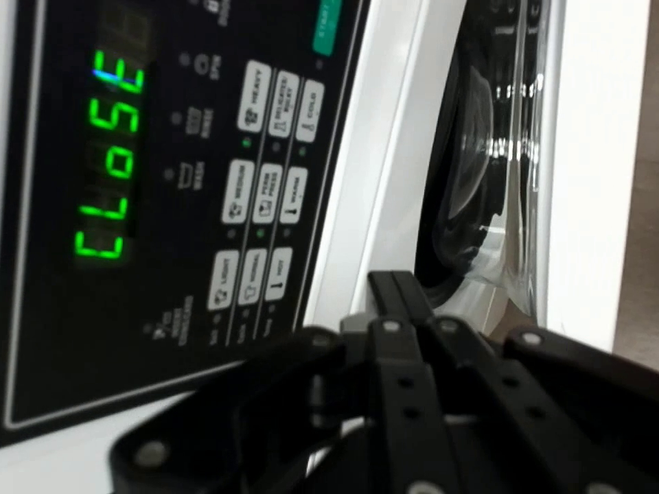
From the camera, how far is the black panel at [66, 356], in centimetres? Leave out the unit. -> 14.9
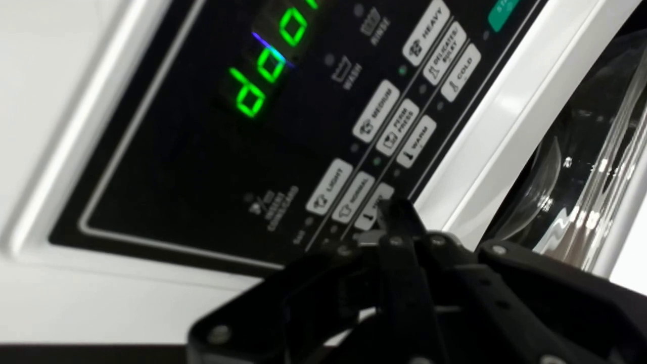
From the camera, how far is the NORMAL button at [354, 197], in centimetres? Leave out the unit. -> 15.8
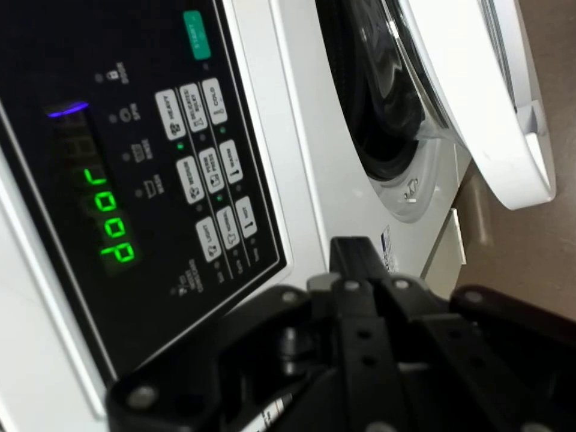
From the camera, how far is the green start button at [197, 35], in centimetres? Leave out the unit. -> 22.7
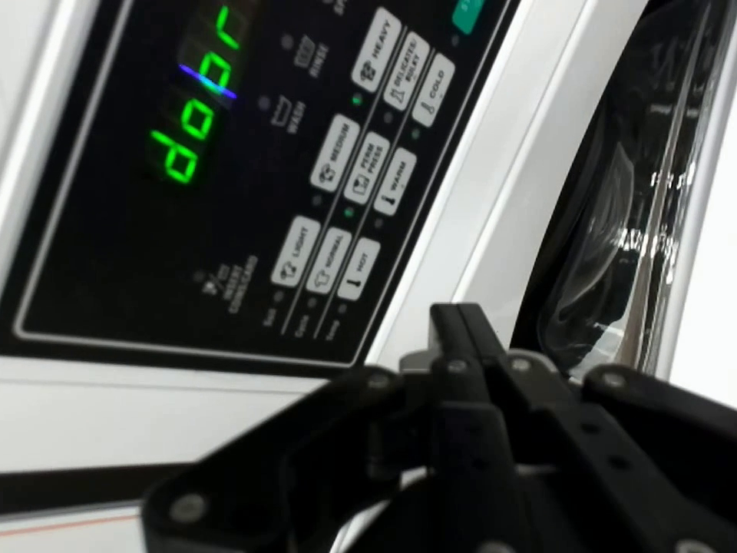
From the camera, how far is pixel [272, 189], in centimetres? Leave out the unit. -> 17.2
